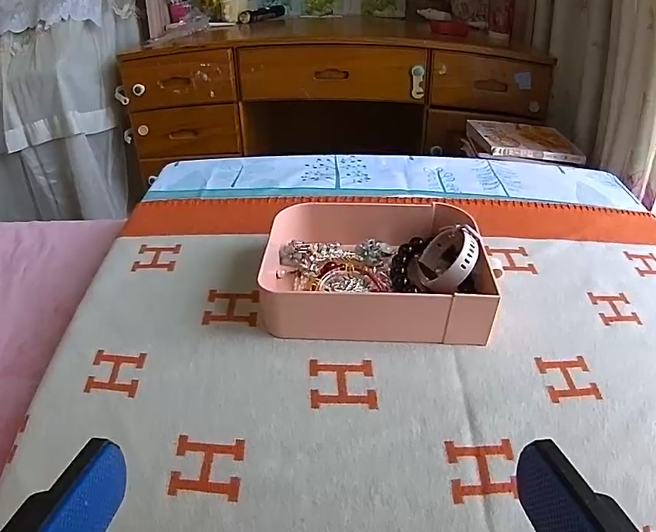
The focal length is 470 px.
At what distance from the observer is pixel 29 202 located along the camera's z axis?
4.188 ft

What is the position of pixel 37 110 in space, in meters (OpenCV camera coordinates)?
(-0.830, -0.474, 1.112)

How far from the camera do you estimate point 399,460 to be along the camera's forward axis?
0.885ft

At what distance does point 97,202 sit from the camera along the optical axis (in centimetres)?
130.0

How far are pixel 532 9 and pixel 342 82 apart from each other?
659 millimetres

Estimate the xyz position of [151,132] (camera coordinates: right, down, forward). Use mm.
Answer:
(-510, -400, 1259)

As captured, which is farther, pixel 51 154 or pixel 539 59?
pixel 51 154

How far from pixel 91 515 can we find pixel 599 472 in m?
0.299

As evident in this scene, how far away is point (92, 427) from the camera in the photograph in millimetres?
288

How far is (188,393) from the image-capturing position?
314 millimetres

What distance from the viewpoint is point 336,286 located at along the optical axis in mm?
383

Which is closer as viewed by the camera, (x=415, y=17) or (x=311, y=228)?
(x=311, y=228)

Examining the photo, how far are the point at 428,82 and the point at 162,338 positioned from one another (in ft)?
3.348

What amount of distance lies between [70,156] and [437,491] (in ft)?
4.378

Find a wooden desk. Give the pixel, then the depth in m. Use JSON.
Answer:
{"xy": [334, 78], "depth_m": 1.151}

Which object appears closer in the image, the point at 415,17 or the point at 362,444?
the point at 362,444

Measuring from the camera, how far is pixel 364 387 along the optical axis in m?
0.317

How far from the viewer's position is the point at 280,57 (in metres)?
1.124
